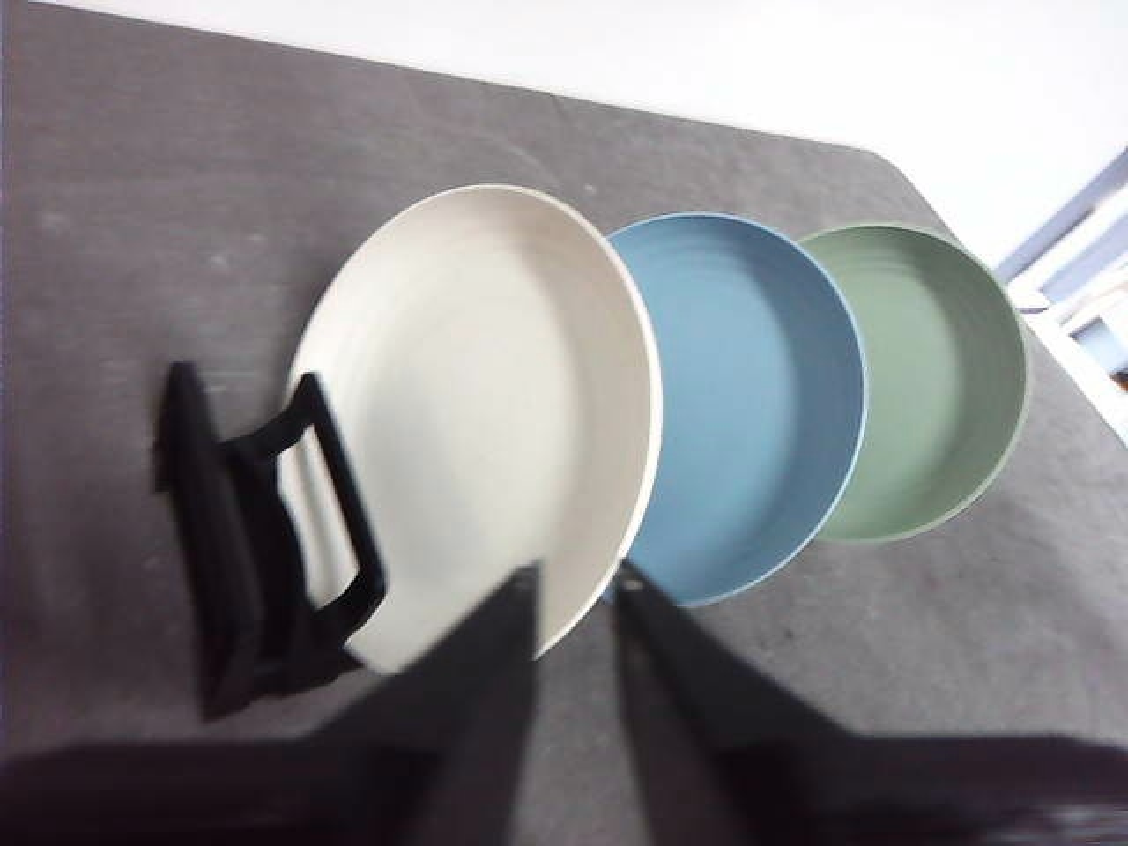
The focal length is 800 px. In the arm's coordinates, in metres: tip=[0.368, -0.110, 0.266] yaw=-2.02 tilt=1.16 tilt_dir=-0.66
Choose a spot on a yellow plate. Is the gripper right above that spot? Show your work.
Yellow plate: pixel (478, 390)
Going straight down, the gripper lands: below the picture
Error right in the picture ≈ 0.016 m
Error up in the picture ≈ 0.186 m
Picture right, in the arm's axes = (cos(yaw), sin(yaw)) = (cos(-2.02), sin(-2.02)) = (-0.434, -0.901)
Picture up, in the arm's axes = (-sin(yaw), cos(yaw)) = (0.901, -0.434)
Move = error right × picture right + error up × picture up = 0.016 × (-0.434, -0.901) + 0.186 × (0.901, -0.434) = (0.161, -0.095) m
Goal = tip + move = (0.368, -0.110) + (0.161, -0.095) = (0.529, -0.205) m
Distance to move = √(0.161² + (-0.095)²) = 0.187 m
Lined up (within 0.02 m)? 0.187 ≥ 0.02, so no
